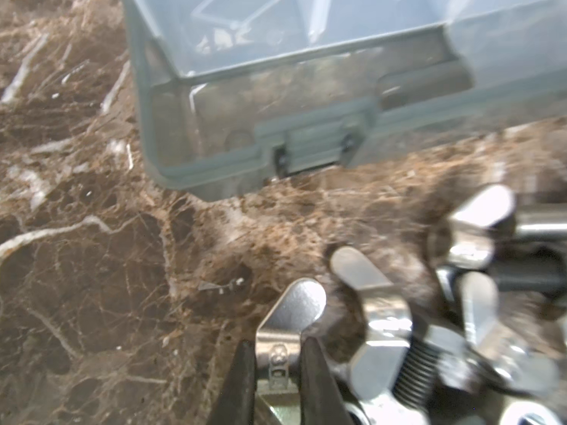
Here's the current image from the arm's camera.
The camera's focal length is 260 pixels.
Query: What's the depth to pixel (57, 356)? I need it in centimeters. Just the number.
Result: 11.0
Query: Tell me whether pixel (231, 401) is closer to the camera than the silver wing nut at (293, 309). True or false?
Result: true
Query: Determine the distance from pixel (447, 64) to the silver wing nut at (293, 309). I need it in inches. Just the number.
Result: 5.5
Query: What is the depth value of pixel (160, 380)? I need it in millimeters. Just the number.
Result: 110
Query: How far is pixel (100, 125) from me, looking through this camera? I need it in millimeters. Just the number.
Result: 128
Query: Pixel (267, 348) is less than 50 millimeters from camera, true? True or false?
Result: false
